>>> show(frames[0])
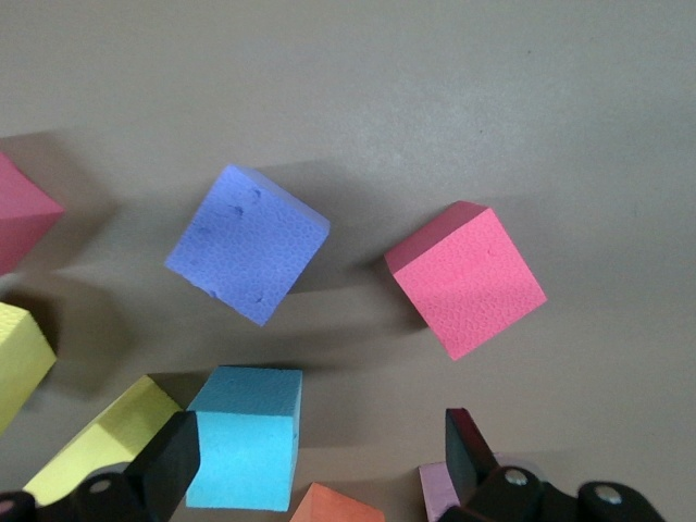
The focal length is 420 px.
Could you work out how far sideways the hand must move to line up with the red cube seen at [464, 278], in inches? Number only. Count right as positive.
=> 2.8
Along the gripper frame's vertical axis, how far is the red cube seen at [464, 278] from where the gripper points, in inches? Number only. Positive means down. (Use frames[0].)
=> -1.8
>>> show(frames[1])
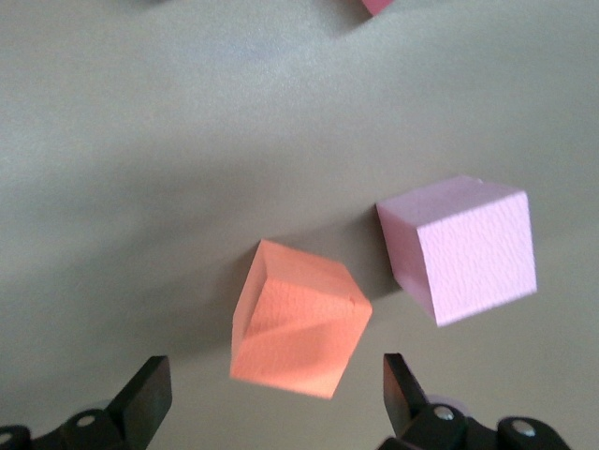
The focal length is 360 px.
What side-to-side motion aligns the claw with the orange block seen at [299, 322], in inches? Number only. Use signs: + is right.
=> 0.4
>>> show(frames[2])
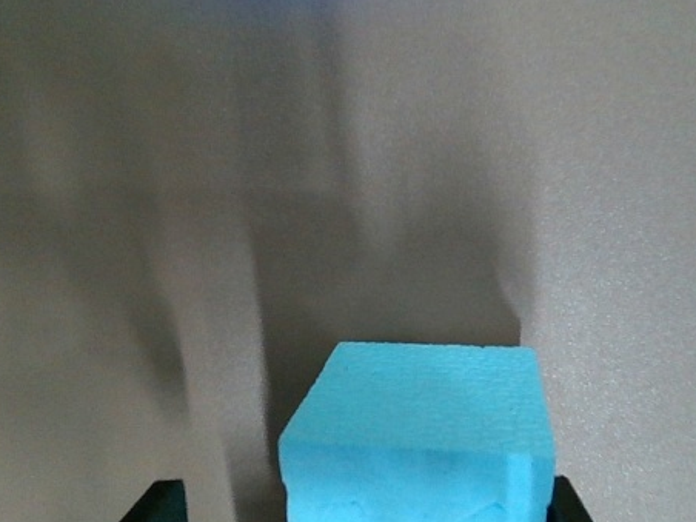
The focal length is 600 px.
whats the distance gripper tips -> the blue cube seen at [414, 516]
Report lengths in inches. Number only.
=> 1.5
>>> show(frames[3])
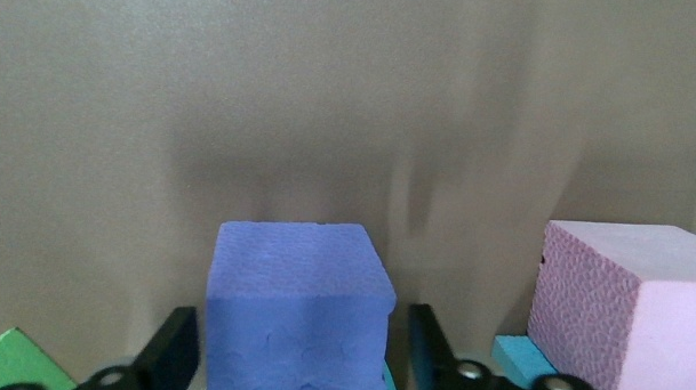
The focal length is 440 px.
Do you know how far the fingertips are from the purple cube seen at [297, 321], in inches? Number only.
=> 1.5
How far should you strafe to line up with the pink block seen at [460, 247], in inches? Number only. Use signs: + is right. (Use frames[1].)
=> 3.6
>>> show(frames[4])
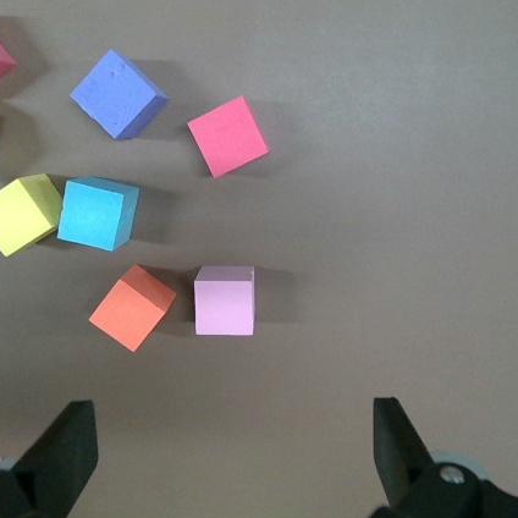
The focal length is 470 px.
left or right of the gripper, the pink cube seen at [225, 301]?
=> left
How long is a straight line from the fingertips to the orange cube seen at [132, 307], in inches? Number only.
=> 13.8
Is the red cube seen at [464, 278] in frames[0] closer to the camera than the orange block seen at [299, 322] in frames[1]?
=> no
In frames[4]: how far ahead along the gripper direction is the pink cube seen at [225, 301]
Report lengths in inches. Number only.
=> 12.5
